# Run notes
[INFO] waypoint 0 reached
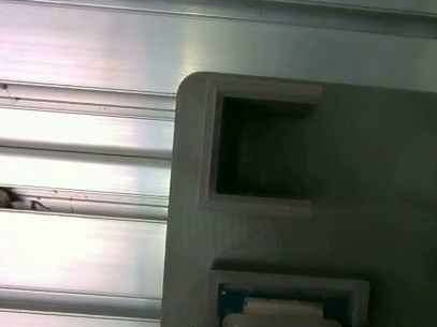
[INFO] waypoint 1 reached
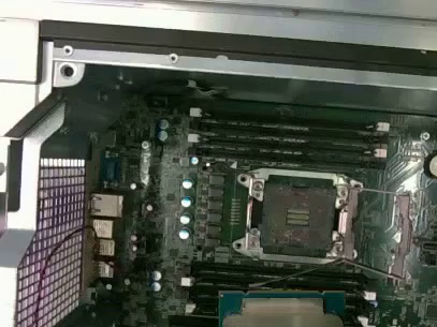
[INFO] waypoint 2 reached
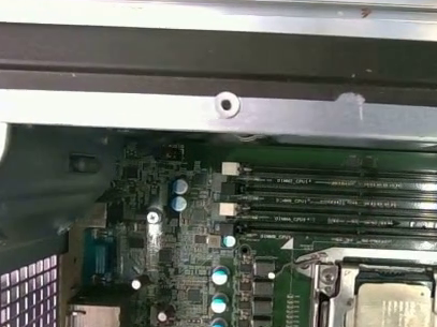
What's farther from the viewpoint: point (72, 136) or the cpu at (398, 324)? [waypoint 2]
cpu at (398, 324)
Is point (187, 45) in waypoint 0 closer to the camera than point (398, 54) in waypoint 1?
yes
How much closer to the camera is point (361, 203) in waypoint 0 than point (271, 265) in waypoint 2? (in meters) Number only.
0.068
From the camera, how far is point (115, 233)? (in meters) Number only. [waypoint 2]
0.237
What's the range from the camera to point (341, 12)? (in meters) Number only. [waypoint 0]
0.164
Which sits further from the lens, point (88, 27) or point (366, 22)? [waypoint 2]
point (366, 22)
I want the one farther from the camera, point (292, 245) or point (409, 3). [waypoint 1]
point (292, 245)
